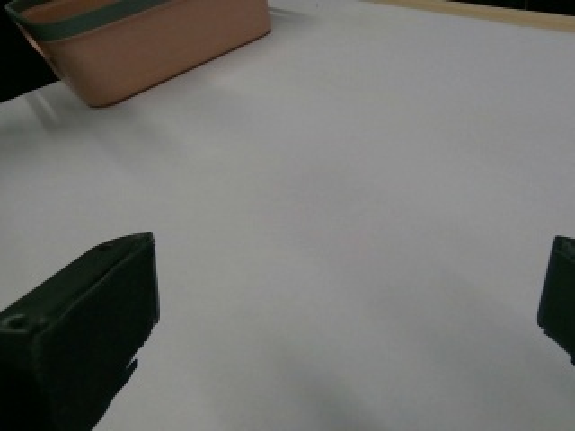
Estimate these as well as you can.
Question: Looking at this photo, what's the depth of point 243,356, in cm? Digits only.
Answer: 18.7

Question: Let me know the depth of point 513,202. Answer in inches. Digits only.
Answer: 8.6

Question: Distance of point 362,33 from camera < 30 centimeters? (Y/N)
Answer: N.

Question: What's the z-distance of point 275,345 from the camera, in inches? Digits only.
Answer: 7.4

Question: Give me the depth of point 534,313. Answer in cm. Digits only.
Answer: 16.9

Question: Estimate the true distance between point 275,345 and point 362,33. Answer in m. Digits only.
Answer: 0.386

